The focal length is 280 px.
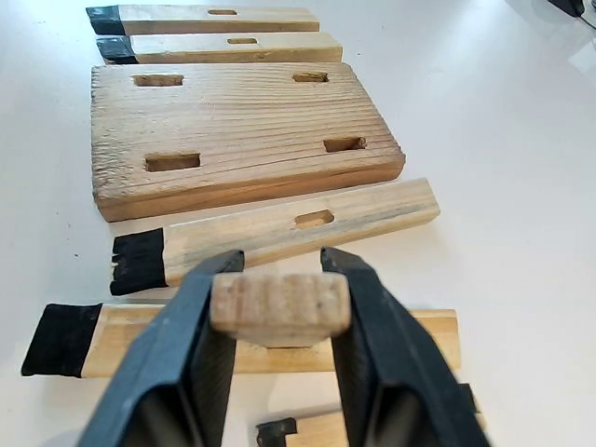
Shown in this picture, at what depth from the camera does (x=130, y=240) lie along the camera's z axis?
160 millimetres

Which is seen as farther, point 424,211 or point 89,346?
point 424,211

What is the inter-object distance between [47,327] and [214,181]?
11.4 centimetres

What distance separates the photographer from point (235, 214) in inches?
6.91

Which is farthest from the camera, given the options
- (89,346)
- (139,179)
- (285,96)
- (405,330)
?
(285,96)

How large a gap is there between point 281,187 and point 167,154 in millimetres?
78

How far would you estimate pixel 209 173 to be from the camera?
7.24 inches

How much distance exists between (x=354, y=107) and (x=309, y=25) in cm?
14.4

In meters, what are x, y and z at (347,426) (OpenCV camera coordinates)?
(0.014, 0.047, 0.071)

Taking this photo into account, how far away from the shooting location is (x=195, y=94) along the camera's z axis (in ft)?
0.702

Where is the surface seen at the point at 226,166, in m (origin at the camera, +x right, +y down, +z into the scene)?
(-0.044, -0.049, 0.188)

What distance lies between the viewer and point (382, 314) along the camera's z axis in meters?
0.063

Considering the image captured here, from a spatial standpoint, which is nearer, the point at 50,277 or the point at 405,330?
the point at 405,330

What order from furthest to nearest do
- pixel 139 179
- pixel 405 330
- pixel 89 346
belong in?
pixel 139 179, pixel 89 346, pixel 405 330

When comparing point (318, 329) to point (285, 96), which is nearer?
point (318, 329)

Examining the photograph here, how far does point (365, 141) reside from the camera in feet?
0.721

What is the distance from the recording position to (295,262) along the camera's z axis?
7.08 inches

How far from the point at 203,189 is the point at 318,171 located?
0.079 m

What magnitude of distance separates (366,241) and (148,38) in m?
0.255

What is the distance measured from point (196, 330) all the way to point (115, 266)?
0.119m

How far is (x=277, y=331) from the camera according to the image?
68mm

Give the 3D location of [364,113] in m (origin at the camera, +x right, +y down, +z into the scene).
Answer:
(0.060, -0.105, 0.235)

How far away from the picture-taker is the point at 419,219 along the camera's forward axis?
200 mm
